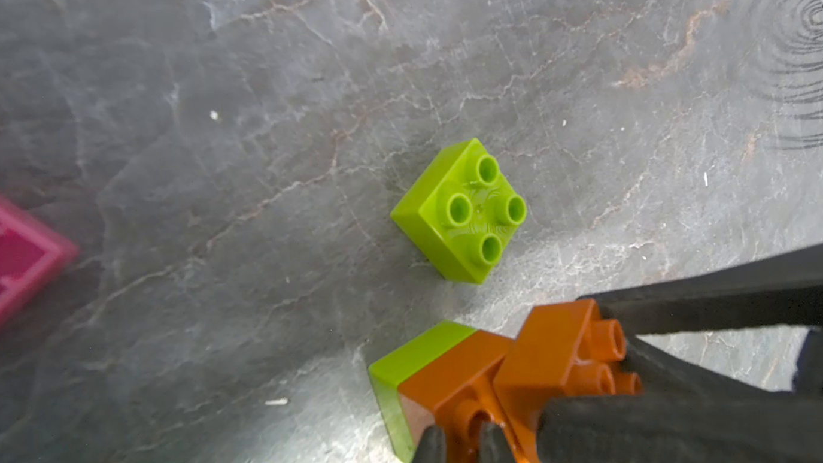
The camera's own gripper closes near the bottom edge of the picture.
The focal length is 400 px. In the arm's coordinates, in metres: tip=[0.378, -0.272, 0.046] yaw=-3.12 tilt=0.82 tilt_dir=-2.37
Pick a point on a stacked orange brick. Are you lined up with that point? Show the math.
Stacked orange brick: pixel (449, 387)
Where the gripper would land, going straight down: (407, 415)
Gap right in the picture ≈ 0.000 m
Gap up in the picture ≈ 0.011 m
Picture right, in the arm's axes = (cos(yaw), sin(yaw)) = (cos(-3.12), sin(-3.12)) = (-1.000, -0.022)
Picture up, in the arm's axes = (-sin(yaw), cos(yaw)) = (0.022, -1.000)
Move = gap right × picture right + gap up × picture up = 0.000 × (-1.000, -0.022) + 0.011 × (0.022, -1.000) = (0.000, -0.011) m
Goal = tip + move = (0.378, -0.272) + (0.000, -0.011) = (0.378, -0.283) m
Distance to move = √(0.000² + (-0.011)²) = 0.011 m
Lined up (within 0.02 m)? 0.011 < 0.02, so yes
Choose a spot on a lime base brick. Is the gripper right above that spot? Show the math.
Lime base brick: pixel (416, 354)
Where the gripper would land, going straight down: (407, 415)
Gap right in the picture ≈ 0.005 m
Gap up in the picture ≈ 0.014 m
Picture right, in the arm's axes = (cos(yaw), sin(yaw)) = (cos(-3.12), sin(-3.12)) = (-1.000, -0.022)
Picture up, in the arm's axes = (-sin(yaw), cos(yaw)) = (0.022, -1.000)
Move = gap right × picture right + gap up × picture up = 0.005 × (-1.000, -0.022) + 0.014 × (0.022, -1.000) = (-0.005, -0.014) m
Goal = tip + move = (0.378, -0.272) + (-0.005, -0.014) = (0.373, -0.286) m
Distance to move = √((-0.005)² + (-0.014)²) = 0.015 m
Lined up (within 0.02 m)? 0.015 < 0.02, so yes
